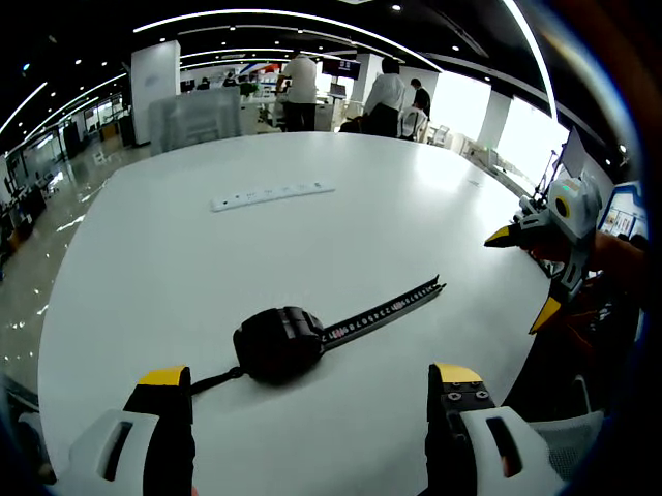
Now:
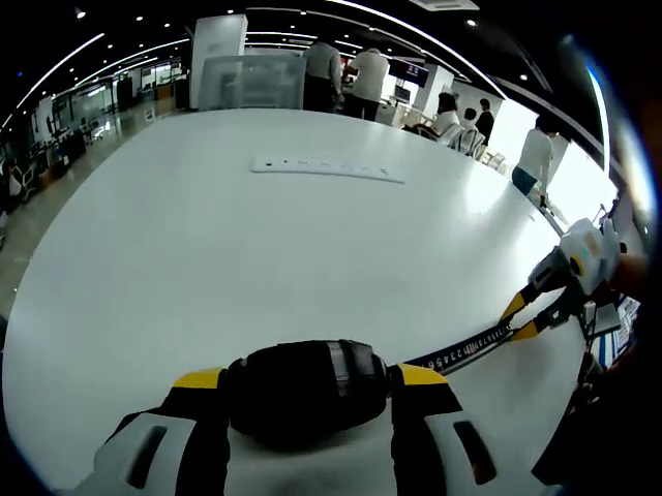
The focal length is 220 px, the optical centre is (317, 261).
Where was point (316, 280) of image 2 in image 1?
[272, 283]
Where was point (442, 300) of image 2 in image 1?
[368, 277]
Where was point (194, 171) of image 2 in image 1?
[167, 220]
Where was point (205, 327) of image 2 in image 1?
[209, 329]
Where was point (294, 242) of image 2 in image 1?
[253, 261]
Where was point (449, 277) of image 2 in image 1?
[374, 259]
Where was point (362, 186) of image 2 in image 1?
[298, 204]
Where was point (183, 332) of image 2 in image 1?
[196, 336]
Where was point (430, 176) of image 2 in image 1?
[360, 175]
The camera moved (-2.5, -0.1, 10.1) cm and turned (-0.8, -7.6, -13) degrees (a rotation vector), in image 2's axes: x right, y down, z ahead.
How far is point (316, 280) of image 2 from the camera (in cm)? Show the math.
Match in image 1: (272, 283)
Lens distortion: small
With the camera's turn undone = (272, 283) rotated by (0.8, 7.6, 13) degrees = (298, 272)
Disparity in x = 298 - 316 = -18 px
Pixels from centre = 298 - 317 = -19 px
Depth = (focal length * move right - pixels from centre * move ahead) / disparity = (220 * (-2.5) - (-19) * 10.1) / (-18) = (-550 - (-191.9)) / (-18) = -358.1 / (-18) = 19.9 cm
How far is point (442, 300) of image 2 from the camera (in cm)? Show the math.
Match in image 1: (368, 277)
Lens distortion: too large to triangulate
Estimated depth ≈ 21.5 cm
